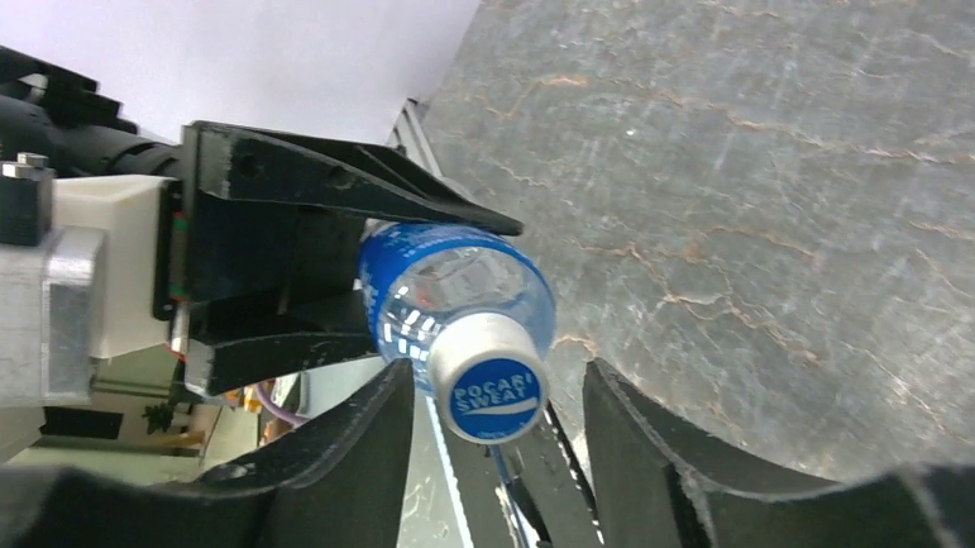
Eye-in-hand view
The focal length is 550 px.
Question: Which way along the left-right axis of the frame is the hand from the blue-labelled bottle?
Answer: right

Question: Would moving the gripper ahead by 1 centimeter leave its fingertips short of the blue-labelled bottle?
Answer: yep

